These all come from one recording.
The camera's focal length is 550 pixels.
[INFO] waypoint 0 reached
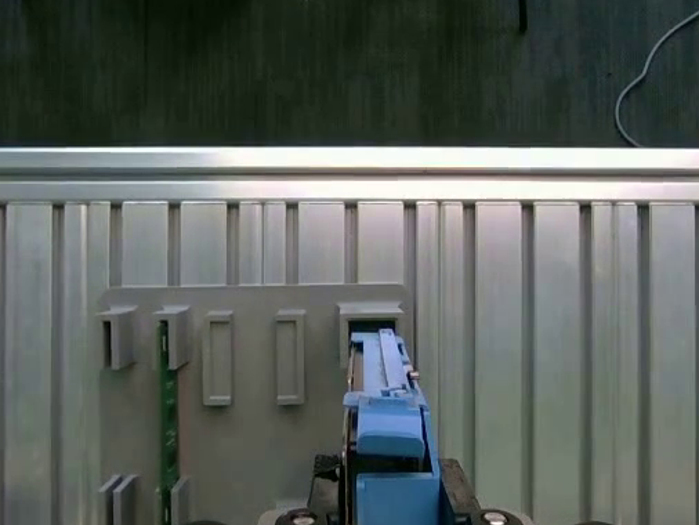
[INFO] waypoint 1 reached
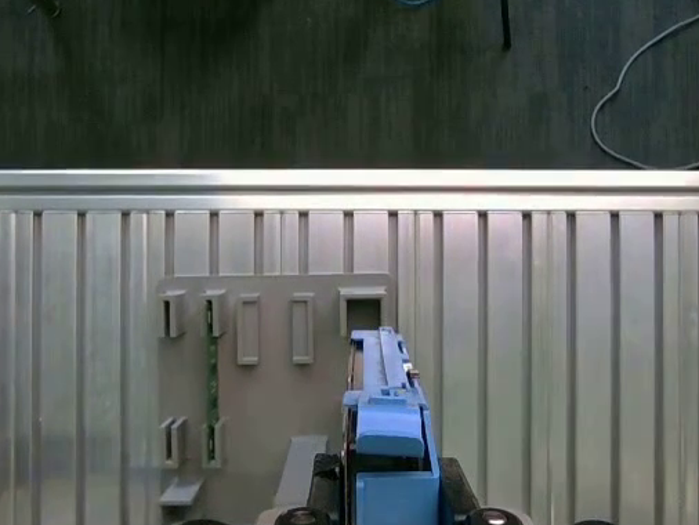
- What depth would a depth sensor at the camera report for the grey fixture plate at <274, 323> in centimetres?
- 47.7 cm.
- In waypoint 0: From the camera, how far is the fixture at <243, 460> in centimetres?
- 36.2 cm.
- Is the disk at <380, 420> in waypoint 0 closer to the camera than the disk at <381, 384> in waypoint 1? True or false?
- True.
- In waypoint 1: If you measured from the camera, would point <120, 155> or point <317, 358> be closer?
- Point <317, 358>.
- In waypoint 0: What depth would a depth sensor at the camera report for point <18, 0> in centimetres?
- 118.1 cm.
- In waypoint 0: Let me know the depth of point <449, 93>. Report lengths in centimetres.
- 118.8 cm.
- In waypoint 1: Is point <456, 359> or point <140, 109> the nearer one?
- Point <456, 359>.
